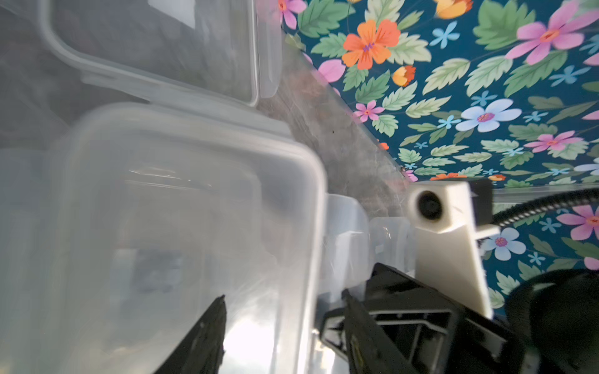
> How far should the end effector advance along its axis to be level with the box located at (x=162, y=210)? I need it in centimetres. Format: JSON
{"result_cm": 9.0}
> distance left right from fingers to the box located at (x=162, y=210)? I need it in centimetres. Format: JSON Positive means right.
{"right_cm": -10.9}
